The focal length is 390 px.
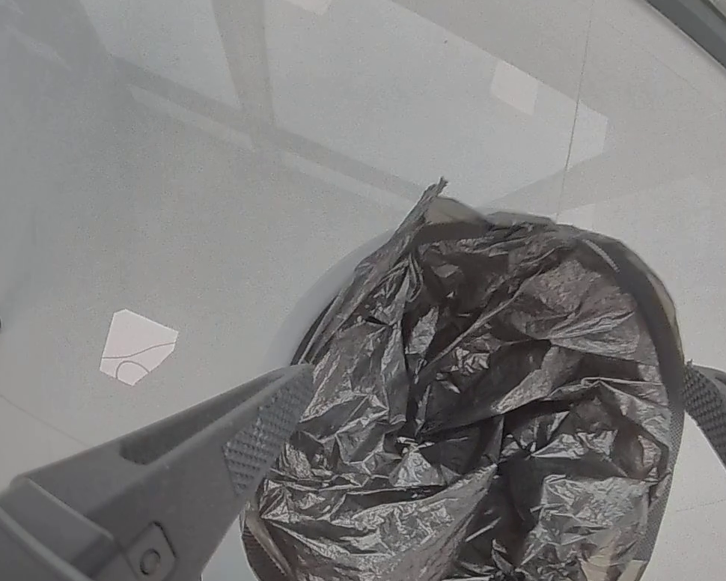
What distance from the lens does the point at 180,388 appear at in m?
0.38

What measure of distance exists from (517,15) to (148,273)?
553 millimetres

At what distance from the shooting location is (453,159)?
41.5 cm

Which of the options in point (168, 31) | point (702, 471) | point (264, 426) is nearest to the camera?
point (264, 426)

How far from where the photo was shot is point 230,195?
1.262ft

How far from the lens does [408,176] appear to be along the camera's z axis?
40.9 cm

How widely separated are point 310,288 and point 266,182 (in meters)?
0.11

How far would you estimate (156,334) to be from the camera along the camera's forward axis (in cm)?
37.8

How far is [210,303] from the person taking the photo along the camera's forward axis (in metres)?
0.39

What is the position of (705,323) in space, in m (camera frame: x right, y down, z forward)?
(0.532, 0.087, 0.478)

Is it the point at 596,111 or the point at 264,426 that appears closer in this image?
the point at 264,426

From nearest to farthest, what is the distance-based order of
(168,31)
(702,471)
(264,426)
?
(264,426) < (168,31) < (702,471)

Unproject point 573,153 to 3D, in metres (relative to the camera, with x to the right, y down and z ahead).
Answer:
(0.274, -0.174, 0.439)

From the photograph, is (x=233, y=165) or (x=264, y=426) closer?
(x=264, y=426)

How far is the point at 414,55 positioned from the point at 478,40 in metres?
0.10

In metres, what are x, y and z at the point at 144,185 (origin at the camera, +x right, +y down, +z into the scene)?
(-0.220, -0.090, 0.372)

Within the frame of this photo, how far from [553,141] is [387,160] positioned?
0.741 feet

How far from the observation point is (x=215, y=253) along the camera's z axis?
384 mm

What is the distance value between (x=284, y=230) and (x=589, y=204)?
37.8cm

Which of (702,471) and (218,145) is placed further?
(702,471)

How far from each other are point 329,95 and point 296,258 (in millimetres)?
176

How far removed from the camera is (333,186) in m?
0.40

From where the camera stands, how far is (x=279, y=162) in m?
0.39
